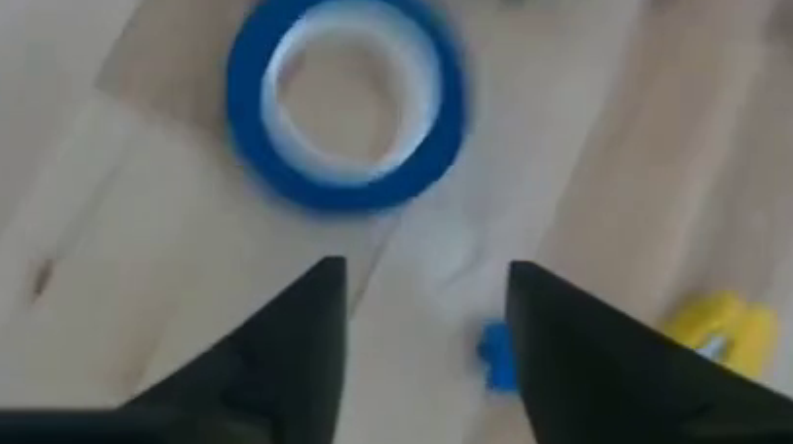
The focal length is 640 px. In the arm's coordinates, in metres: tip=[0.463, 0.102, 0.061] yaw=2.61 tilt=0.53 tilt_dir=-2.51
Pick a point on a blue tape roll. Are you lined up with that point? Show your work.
Blue tape roll: at (310, 185)
Where the gripper would land: (349, 271)
Gap right in the picture ≈ -0.014 m
Gap up in the picture ≈ 0.022 m
Picture right, in the arm's axes = (cos(yaw), sin(yaw)) = (cos(2.61), sin(2.61)) = (-0.862, 0.507)
Picture up, in the arm's axes = (-sin(yaw), cos(yaw)) = (-0.507, -0.862)
Move = gap right × picture right + gap up × picture up = -0.014 × (-0.862, 0.507) + 0.022 × (-0.507, -0.862) = (0.001, -0.026) m
Goal = tip + move = (0.463, 0.102) + (0.001, -0.026) = (0.464, 0.076) m
Length of the move = √(0.001² + (-0.026)²) = 0.026 m
Lined up (within 0.02 m)? 0.026 ≥ 0.02, so no
